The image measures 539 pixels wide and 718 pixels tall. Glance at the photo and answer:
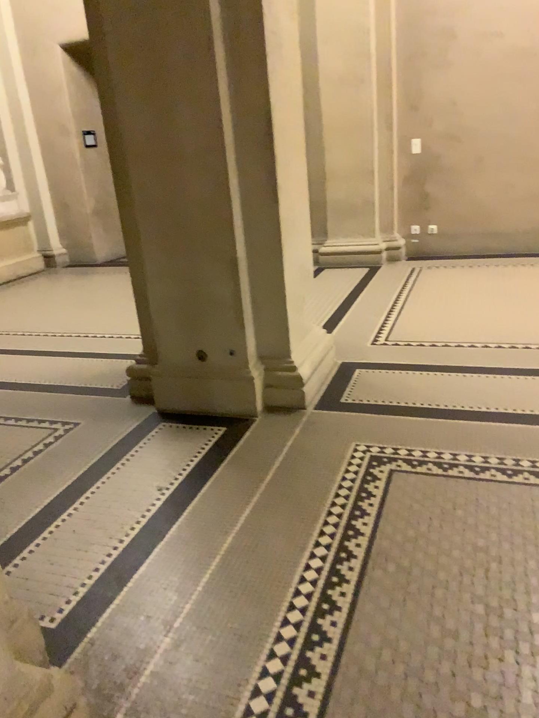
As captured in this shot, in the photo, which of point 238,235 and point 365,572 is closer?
point 365,572

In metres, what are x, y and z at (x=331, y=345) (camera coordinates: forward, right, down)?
(3.71, 0.39, -0.09)

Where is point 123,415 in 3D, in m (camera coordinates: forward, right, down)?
(3.33, -0.82, 0.32)

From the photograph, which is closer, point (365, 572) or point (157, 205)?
point (365, 572)

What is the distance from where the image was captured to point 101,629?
72.1 inches

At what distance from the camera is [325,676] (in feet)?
5.26

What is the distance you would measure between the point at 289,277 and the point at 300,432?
32.2 inches

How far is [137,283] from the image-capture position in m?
3.16

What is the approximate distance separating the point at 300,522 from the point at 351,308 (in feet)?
9.17

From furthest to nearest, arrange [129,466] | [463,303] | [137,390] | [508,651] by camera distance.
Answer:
1. [463,303]
2. [137,390]
3. [129,466]
4. [508,651]

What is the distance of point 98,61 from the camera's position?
3034 millimetres

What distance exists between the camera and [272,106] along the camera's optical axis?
2895 mm

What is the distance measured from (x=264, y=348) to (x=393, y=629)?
1.71 metres

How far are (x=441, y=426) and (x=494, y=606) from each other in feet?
3.81

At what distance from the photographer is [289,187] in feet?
9.96

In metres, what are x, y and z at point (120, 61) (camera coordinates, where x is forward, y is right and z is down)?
(2.83, -0.71, -1.42)

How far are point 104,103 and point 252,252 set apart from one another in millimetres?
1132

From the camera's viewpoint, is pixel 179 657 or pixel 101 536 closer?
pixel 179 657

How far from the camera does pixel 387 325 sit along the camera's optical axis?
14.2 feet

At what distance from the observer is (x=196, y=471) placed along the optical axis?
2647 mm

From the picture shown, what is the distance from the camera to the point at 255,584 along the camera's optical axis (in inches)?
77.2

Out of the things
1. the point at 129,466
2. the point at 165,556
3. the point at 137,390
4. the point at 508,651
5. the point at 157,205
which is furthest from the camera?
the point at 137,390

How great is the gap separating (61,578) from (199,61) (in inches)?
86.2
